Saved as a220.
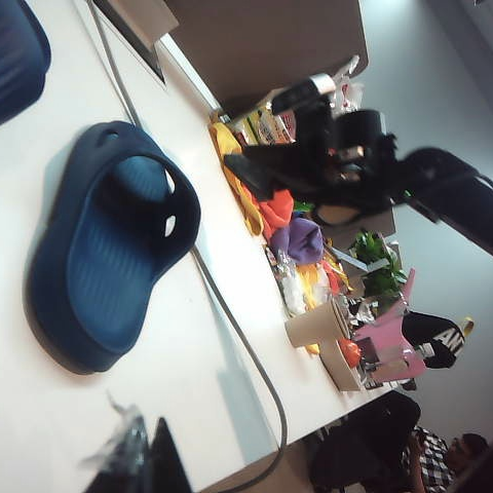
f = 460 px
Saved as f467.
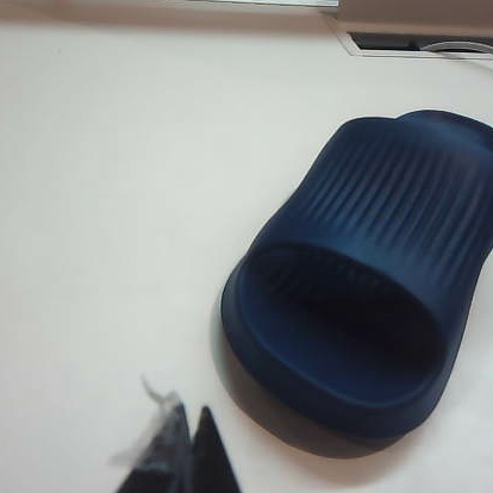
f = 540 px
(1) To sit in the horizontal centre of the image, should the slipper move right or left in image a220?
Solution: right
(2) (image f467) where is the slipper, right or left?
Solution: right
